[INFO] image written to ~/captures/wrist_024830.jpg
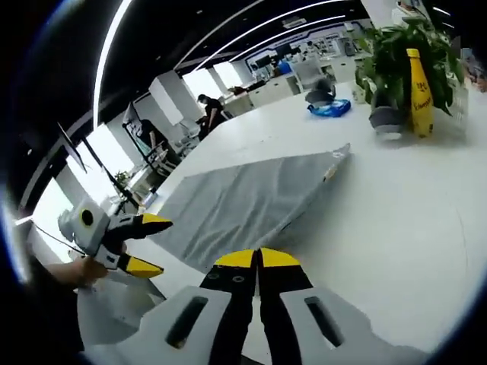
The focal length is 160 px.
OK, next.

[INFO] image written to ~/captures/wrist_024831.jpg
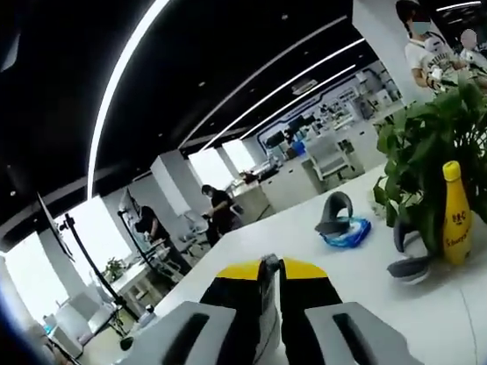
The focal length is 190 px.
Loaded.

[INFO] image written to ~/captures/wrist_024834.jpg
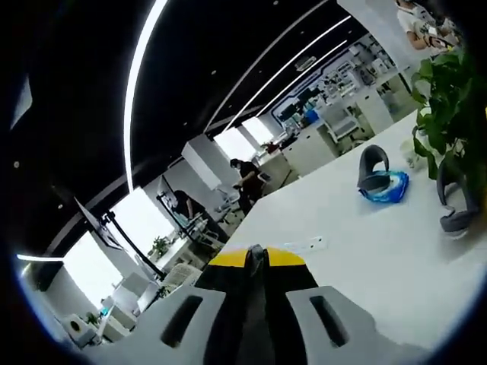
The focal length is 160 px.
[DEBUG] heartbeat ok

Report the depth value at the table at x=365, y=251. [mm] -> 284 millimeters
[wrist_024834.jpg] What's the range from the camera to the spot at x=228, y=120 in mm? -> 5077 millimeters
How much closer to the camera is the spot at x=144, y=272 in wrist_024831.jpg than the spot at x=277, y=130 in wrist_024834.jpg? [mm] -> 3552 millimeters
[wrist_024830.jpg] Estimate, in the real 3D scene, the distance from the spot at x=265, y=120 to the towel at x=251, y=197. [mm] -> 552 millimeters
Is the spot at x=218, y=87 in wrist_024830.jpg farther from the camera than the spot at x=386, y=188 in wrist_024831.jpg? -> yes
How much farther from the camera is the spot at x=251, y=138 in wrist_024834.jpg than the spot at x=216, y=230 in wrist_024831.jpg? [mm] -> 2034 millimeters
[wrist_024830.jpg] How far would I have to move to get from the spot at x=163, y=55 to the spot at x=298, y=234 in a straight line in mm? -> 4335 millimeters
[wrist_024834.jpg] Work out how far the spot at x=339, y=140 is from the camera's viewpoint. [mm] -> 2224 millimeters
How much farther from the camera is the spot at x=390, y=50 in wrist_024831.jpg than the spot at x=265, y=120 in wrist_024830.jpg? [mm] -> 800 millimeters
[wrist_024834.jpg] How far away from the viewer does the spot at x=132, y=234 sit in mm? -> 3243 millimeters
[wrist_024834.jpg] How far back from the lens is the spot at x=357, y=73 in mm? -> 2076 millimeters
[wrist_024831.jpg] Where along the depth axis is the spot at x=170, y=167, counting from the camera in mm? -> 4489 millimeters
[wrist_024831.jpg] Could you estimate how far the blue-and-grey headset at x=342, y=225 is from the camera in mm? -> 467 millimeters
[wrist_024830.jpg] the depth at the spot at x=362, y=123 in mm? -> 379 millimeters
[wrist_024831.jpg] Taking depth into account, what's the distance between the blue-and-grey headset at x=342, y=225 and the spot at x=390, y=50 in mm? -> 3114 millimeters
